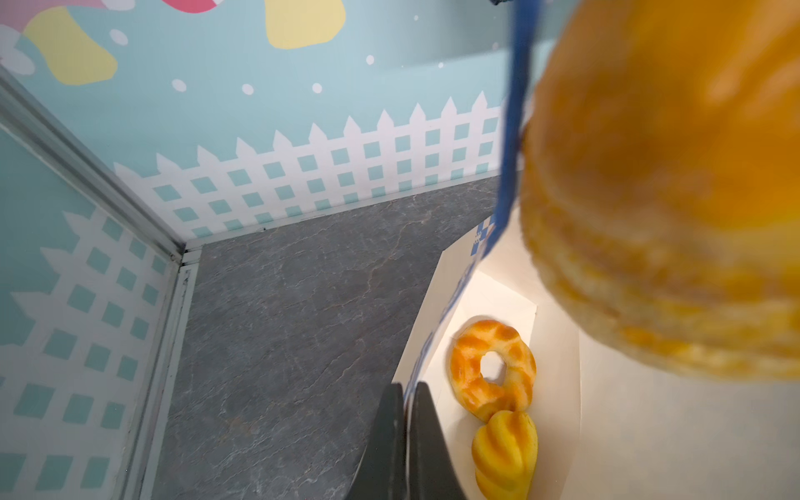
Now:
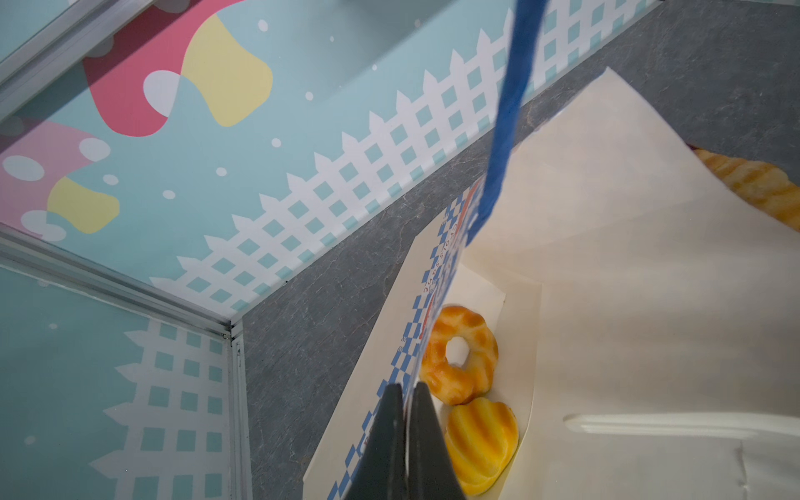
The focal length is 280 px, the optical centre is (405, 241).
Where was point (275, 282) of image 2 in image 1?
[251, 224]
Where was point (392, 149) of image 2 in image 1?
[421, 148]
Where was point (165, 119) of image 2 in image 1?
[213, 6]
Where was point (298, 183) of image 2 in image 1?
[320, 138]
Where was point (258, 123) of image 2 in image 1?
[309, 61]
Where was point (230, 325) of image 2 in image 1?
[184, 249]
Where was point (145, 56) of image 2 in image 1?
out of view
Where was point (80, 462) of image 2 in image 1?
out of view
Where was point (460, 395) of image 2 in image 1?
hidden
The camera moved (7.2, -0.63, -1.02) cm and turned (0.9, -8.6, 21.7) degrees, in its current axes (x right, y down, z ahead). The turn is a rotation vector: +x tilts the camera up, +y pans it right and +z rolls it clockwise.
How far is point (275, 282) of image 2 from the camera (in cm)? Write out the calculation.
Same point in image 1: (251, 224)
Lens distortion: small
With the camera's turn undone = (251, 224) rotated by (-0.9, 8.6, -21.7) degrees = (306, 276)
Shift in x = 306 - 275 = 31 px
Pixels from centre = 306 - 405 = -99 px
Depth = (focal length * move right - pixels from centre * move ahead) / shift = (280 * 7.2 - (-99) * (-1.02)) / 31 = (2016 - 100.98) / 31 = 1915.02 / 31 = 61.8 cm
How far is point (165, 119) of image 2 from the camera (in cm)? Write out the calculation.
Same point in image 1: (213, 6)
Lens distortion: small, but non-square pixels can throw off triangulation
Depth by eye ≈ 38.1 cm
